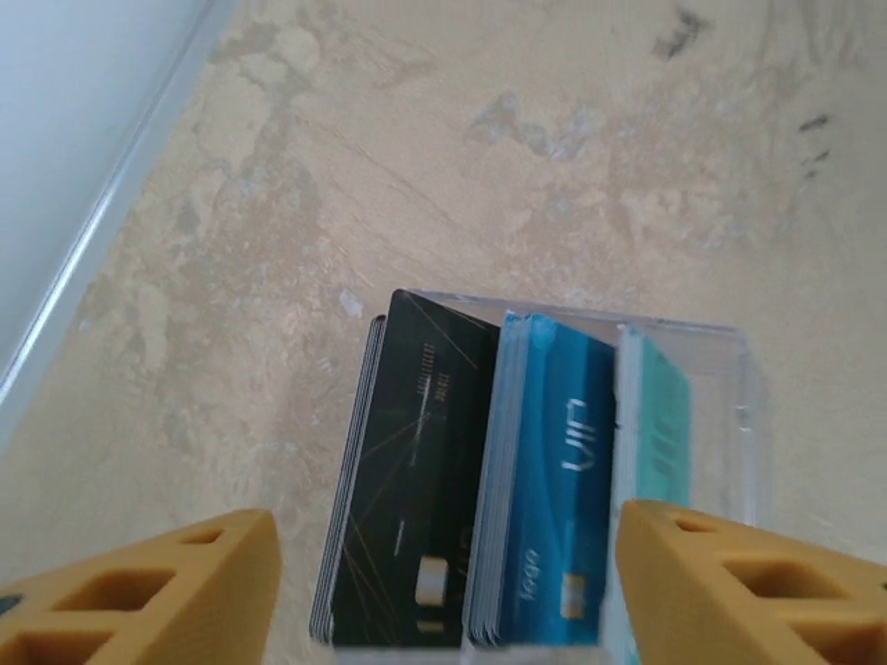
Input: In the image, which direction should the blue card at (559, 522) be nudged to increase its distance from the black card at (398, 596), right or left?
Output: right
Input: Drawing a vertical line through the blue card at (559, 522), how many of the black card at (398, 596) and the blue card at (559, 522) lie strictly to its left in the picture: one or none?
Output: one
